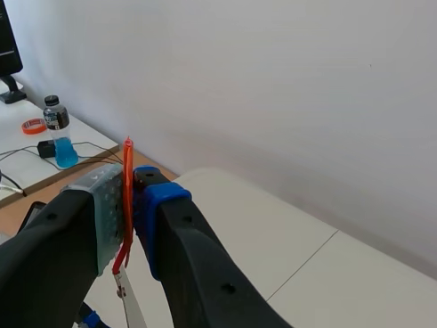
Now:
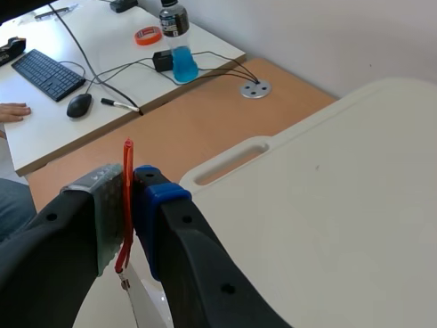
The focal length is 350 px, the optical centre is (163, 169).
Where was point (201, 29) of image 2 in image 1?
[81, 123]
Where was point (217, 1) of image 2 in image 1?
[95, 102]
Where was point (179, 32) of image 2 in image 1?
[60, 126]
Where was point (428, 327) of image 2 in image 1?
hidden
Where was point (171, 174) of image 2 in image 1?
hidden
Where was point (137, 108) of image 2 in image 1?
[21, 190]
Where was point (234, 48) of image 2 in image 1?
[109, 140]
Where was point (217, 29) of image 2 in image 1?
[96, 124]
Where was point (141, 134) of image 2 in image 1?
[23, 213]
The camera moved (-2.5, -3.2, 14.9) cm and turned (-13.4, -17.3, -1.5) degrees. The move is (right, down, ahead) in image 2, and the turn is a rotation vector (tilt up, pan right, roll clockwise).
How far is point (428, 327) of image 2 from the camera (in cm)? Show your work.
In image 1: hidden, so can't triangulate
Depth ≈ 27.5 cm
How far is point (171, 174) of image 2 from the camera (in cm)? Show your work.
In image 1: hidden, so can't triangulate
Depth ≈ 74.6 cm
